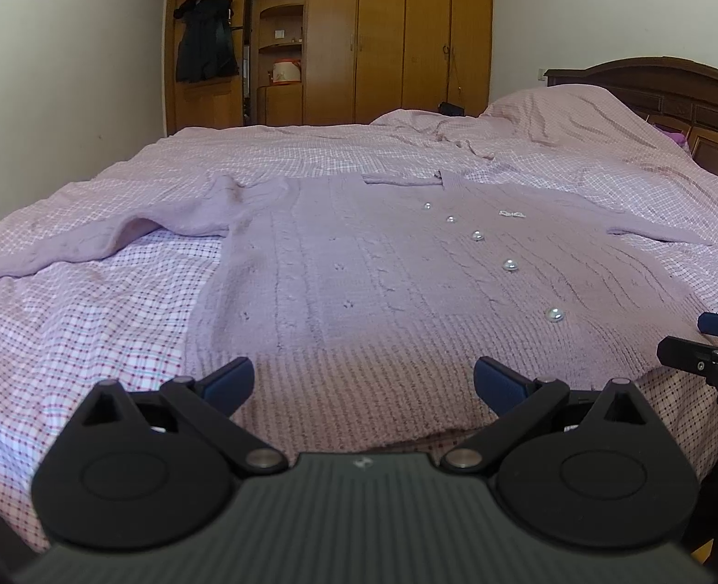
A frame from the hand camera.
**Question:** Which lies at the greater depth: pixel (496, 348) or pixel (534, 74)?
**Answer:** Pixel (534, 74).

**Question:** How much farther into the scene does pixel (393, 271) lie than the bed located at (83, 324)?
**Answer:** 9.1 cm.

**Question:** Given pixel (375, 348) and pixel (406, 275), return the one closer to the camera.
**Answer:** Pixel (375, 348).

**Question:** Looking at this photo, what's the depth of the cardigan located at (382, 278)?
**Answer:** 26.4 cm.

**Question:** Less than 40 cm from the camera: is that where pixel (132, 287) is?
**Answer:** Yep.

